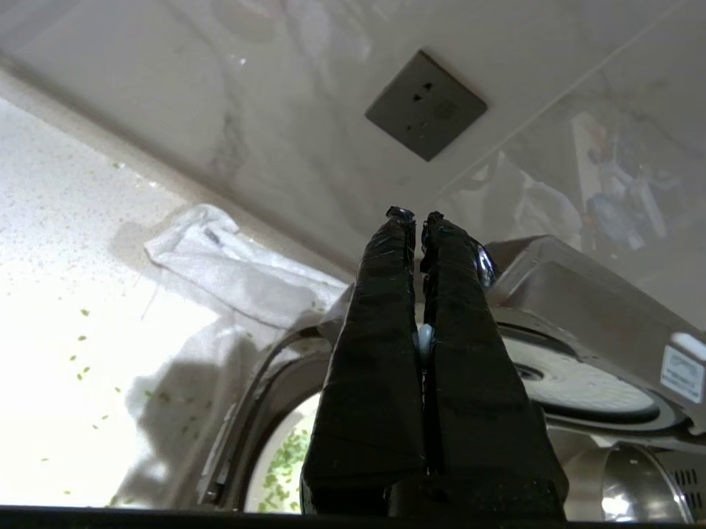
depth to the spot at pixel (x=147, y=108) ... 52.8 cm
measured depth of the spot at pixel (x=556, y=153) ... 48.9 cm
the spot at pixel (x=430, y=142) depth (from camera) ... 49.9 cm
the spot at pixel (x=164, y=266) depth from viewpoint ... 57.8 cm
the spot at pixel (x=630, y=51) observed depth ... 40.3 cm
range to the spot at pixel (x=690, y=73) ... 40.1 cm
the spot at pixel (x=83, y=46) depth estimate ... 48.2 cm
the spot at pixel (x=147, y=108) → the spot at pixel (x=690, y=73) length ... 52.7 cm
